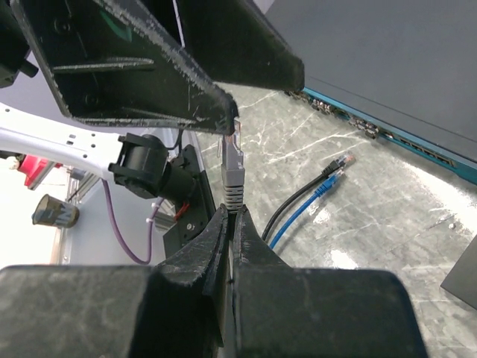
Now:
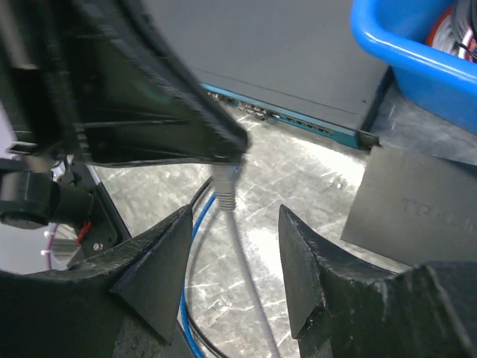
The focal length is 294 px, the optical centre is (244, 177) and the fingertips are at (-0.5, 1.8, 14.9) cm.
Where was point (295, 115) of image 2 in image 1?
[412, 138]
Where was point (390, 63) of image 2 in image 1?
out of view
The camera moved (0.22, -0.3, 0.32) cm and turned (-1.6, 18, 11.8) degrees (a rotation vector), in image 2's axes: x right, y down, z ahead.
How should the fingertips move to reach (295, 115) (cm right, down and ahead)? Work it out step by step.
In image 1: (412, 138)
Lens distortion: small
Without the rotation = (412, 138) rotated by (1.6, -18, -11.8) degrees = (296, 113)
Shift in y = 113 − 115 = -2 px, too small to triangulate
Depth by eye ≈ 31.1 cm
Right of the camera = (x − centre x) × depth / focal length = (295 − 244) × 31.1 / 294 = 5.4 cm
Down from the camera = (y − centre y) × depth / focal length = (115 − 177) × 31.1 / 294 = -6.6 cm
Offset = (right, down, depth) − fingertips = (5.4, -6.6, 31.1) − (-0.5, 1.8, 14.9) = (5.9, -8.4, 16.2) cm
Between the fingers? no
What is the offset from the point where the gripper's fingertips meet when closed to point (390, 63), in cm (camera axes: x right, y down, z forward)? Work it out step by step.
In image 1: out of view, so can't triangulate
Depth by eye ≈ 20.1 cm
Right of the camera ≈ 10.1 cm
Down from the camera ≈ -7.9 cm
Offset = (right, down, depth) − fingertips = (10.1, -7.9, 20.1) − (-0.5, 1.8, 14.9) = (10.6, -9.7, 5.2) cm
Between the fingers? no
